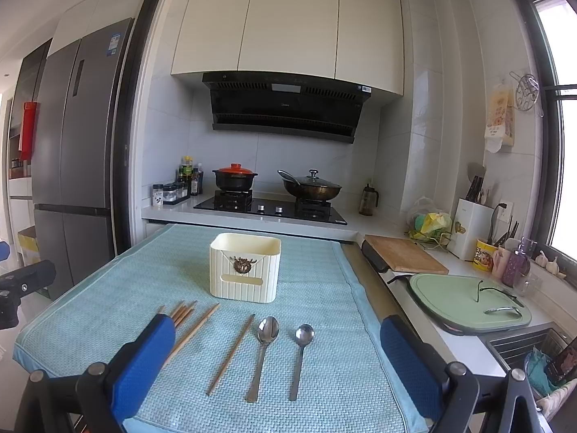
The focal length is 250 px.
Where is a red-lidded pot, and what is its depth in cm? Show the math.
Location: (236, 177)
Endpoints: (215, 177), (253, 177)
Span in pixels = 253 − 215 = 38 px
True span ≈ 20.5 cm
Depth = focal length × true span ÷ span in pixels = 250 × 20.5 ÷ 38 = 134.9 cm
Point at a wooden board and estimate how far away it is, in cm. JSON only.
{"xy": [401, 254], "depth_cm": 76.6}
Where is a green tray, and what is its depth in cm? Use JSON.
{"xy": [448, 298], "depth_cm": 49.6}
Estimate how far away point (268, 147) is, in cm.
153.4
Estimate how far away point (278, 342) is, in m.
0.456
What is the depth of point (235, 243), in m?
0.662
